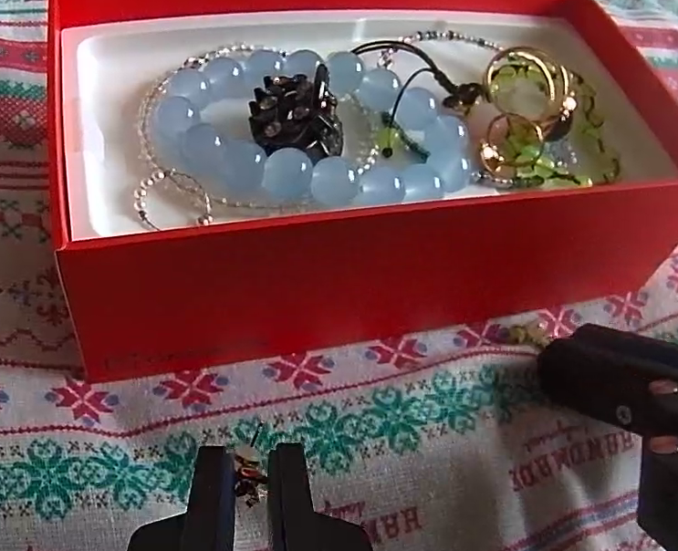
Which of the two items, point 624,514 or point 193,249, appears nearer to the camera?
point 193,249

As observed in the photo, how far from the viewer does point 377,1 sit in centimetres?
19.9

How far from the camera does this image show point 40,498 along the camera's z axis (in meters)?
0.130

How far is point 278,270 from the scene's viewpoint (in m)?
0.141

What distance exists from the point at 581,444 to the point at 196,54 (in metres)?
0.153

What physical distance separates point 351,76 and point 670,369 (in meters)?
0.113

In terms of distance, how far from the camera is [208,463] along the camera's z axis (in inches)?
4.43

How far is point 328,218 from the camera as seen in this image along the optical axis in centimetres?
13.2

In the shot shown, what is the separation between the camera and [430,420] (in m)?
0.167

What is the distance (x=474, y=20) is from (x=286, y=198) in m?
0.105

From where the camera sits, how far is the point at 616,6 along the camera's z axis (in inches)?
12.23

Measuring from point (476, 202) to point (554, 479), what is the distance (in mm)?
77

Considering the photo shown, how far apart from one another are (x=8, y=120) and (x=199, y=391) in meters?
0.110

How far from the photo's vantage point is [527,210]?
0.150 metres

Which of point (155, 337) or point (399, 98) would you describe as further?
point (399, 98)

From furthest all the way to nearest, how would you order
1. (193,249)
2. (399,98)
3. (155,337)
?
1. (399,98)
2. (155,337)
3. (193,249)

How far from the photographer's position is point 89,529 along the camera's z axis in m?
0.132

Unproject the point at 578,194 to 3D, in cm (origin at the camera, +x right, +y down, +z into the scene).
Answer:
(5.7, -1.9, 15.0)

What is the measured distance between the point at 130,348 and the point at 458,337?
0.300 ft

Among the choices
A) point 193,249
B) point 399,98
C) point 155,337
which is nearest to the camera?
point 193,249

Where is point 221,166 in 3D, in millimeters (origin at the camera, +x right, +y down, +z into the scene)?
(-27, -26, 154)

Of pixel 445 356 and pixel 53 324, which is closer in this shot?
pixel 53 324

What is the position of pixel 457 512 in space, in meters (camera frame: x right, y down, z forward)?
(0.030, 0.058, 0.156)
